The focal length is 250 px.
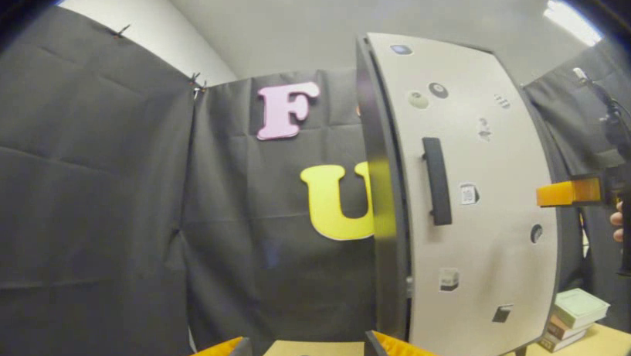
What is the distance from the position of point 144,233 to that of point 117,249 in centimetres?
13.7

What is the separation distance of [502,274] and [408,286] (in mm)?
188

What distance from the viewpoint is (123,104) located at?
0.730 meters

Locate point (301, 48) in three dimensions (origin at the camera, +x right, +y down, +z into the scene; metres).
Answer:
(-0.141, -1.698, 2.474)

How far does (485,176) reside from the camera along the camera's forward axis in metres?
0.370

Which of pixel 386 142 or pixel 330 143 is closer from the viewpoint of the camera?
pixel 386 142

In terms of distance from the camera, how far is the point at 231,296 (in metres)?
0.817

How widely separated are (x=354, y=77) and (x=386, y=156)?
3.060ft

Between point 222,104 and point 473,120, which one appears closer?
point 473,120

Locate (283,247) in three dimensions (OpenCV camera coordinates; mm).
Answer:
(-119, 286, 866)

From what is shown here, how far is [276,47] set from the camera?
2429 millimetres

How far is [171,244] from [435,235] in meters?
0.902

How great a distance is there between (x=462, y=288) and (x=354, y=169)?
2.246 feet

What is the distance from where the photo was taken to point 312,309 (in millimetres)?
789

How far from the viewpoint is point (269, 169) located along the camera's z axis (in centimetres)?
98.8

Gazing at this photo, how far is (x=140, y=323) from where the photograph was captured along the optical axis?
1.722ft

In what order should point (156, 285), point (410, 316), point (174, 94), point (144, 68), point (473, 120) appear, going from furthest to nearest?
point (174, 94) → point (144, 68) → point (156, 285) → point (473, 120) → point (410, 316)

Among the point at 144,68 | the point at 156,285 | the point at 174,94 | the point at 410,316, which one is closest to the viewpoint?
the point at 410,316

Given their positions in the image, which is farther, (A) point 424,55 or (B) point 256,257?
(B) point 256,257

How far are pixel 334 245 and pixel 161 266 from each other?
0.648m

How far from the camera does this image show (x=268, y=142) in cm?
104.3

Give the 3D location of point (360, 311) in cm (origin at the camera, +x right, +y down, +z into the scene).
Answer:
(17.0, 54.2, 76.5)

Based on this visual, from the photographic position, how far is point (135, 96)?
0.794m
